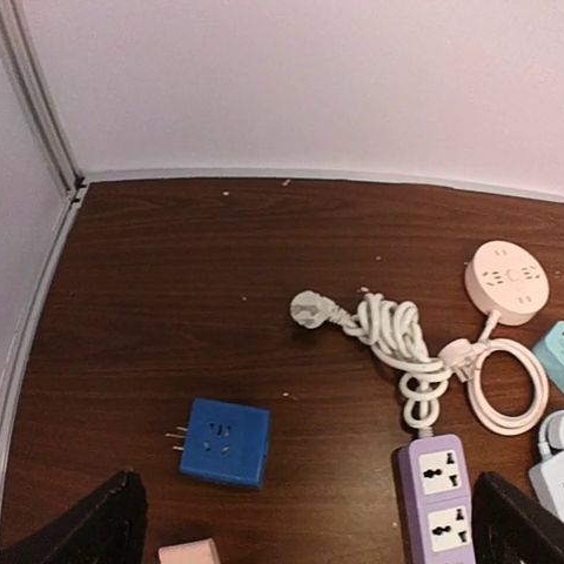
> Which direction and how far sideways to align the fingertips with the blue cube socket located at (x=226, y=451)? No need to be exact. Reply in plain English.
The side offset from the fingertips to the blue cube socket located at (x=226, y=451) works out to 6cm to the left.
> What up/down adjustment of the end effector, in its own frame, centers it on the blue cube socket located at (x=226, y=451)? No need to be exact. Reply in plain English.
In the gripper frame, the vertical correction needed to align with the blue cube socket located at (x=226, y=451) is 13cm down.
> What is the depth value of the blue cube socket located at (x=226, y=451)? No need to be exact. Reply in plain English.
The distance between the camera and the blue cube socket located at (x=226, y=451) comes out to 27cm.
